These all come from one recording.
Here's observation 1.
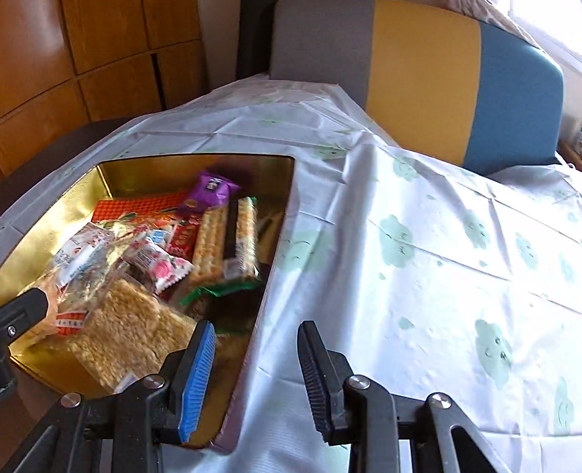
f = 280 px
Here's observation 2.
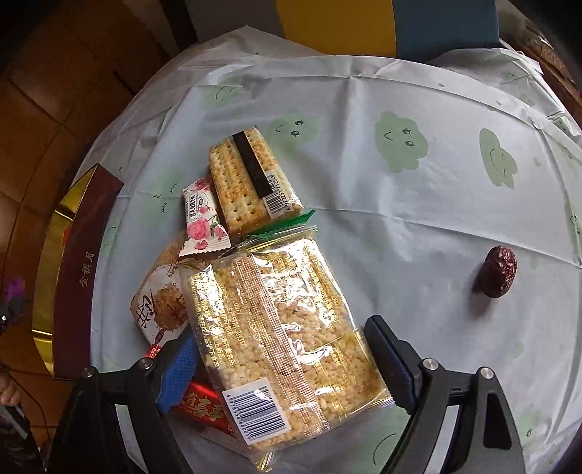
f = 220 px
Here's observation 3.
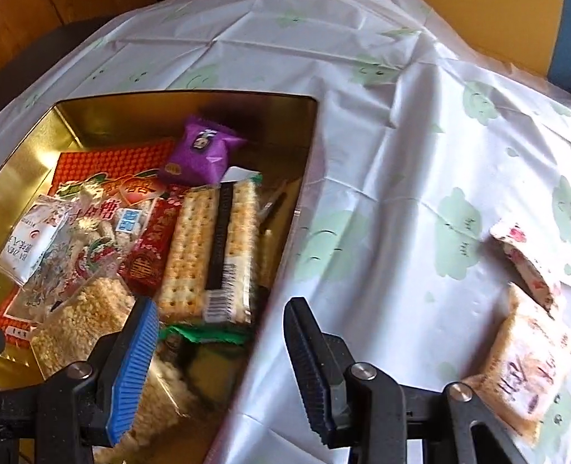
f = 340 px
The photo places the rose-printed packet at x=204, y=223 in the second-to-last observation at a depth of 141 mm.
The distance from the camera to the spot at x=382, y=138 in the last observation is 272 mm.
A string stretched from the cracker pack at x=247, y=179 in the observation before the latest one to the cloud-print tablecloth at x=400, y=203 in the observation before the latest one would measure 104 mm.
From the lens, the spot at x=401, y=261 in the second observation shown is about 120 mm away.
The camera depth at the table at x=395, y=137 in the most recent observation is 269 mm.
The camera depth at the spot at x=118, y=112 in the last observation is 282 mm.
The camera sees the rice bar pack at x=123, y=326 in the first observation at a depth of 158 mm.
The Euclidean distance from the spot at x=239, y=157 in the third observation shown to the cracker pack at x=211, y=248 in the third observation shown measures 113 mm.
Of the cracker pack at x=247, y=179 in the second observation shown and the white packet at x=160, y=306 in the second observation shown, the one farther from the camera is the cracker pack.
